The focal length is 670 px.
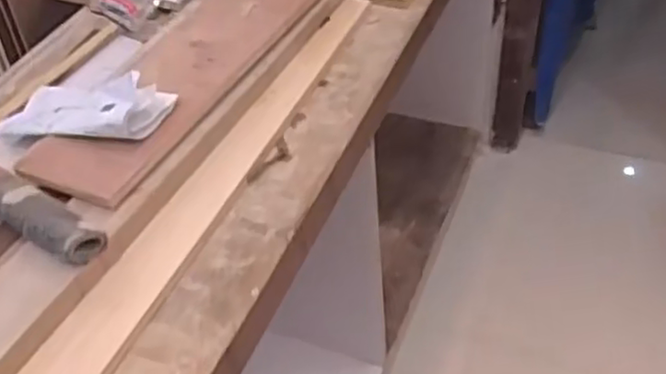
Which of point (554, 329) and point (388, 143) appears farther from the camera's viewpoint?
point (388, 143)

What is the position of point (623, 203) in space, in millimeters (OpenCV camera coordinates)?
(989, 55, 2213)

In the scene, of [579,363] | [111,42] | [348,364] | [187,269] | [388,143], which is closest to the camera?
[187,269]

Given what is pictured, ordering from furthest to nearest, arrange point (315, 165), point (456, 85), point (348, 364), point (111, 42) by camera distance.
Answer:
point (456, 85)
point (348, 364)
point (111, 42)
point (315, 165)

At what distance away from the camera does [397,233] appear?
76.28 inches

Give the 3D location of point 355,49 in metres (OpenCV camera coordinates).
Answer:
(0.041, -0.242, 1.190)

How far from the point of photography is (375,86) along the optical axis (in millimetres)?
1110

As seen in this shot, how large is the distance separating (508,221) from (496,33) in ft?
1.937

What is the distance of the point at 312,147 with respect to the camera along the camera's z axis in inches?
39.58

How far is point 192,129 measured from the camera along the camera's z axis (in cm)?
98.2

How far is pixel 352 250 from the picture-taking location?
1309mm

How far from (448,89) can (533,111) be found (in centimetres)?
34.4

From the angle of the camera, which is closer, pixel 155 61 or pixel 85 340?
pixel 85 340

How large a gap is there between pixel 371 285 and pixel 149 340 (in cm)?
64.5

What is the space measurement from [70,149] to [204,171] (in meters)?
0.185

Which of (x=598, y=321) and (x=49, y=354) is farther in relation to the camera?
(x=598, y=321)

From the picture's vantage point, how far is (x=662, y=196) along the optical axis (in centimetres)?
219.2

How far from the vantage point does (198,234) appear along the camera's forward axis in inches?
35.27

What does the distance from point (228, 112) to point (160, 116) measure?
0.122 metres

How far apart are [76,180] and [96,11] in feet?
1.685

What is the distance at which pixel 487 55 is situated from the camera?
6.750 feet

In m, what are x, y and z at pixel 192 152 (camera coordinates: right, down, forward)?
(-0.201, -0.048, 0.973)

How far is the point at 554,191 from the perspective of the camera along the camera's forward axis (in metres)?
2.220
